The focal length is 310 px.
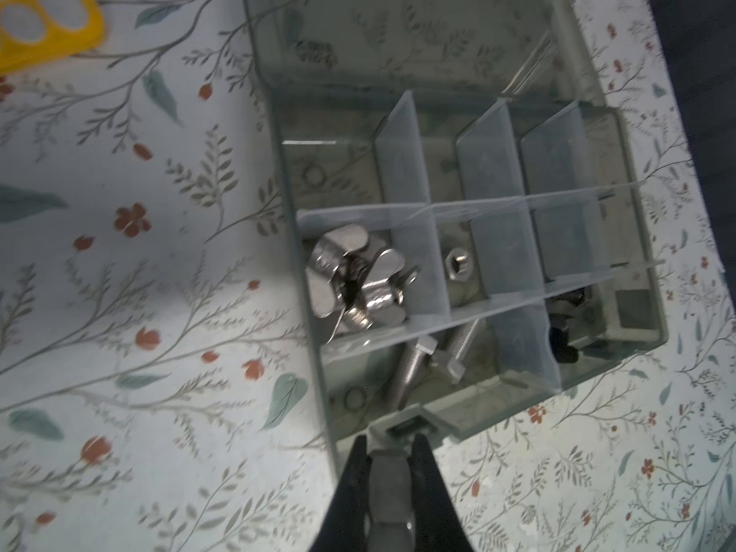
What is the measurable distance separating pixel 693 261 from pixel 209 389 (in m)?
0.53

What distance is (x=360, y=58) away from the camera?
0.761ft

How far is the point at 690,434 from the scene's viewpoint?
0.32 meters

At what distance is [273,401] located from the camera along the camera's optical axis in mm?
191

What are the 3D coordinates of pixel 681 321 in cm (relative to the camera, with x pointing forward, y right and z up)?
(33.9, 37.0, -5.0)

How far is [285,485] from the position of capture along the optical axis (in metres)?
0.19

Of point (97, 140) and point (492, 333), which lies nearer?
point (97, 140)

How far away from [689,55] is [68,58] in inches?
25.77

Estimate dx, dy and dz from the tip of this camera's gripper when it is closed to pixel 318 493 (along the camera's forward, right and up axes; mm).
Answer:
(100, -36, -75)

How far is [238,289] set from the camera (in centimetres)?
19.1

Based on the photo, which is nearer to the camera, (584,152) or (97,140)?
(97,140)

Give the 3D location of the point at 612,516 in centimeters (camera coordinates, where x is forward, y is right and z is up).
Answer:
(27.3, 22.9, -21.0)

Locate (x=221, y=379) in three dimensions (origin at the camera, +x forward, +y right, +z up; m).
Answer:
(0.183, -0.083, -0.055)

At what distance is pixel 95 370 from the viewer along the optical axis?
6.55 inches

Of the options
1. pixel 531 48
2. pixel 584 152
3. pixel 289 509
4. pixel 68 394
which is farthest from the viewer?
pixel 531 48

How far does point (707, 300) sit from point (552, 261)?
0.29 metres

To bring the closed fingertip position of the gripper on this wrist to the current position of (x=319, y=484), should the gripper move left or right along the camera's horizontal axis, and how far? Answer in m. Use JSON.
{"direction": "left", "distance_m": 0.035}

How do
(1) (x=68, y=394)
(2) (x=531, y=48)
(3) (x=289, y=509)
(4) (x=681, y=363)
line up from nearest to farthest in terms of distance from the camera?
1. (1) (x=68, y=394)
2. (3) (x=289, y=509)
3. (2) (x=531, y=48)
4. (4) (x=681, y=363)

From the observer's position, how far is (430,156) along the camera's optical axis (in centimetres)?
24.4

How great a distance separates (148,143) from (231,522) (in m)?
0.20

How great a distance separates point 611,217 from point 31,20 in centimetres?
41.6

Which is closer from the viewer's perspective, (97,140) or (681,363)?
(97,140)

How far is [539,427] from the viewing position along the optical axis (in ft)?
0.84

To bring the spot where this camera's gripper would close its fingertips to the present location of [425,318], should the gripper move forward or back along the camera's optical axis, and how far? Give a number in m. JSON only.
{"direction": "forward", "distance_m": 0.090}

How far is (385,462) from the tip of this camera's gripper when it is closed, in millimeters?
16

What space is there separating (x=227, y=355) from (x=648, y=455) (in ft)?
1.34

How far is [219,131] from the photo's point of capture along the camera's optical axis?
0.643 ft
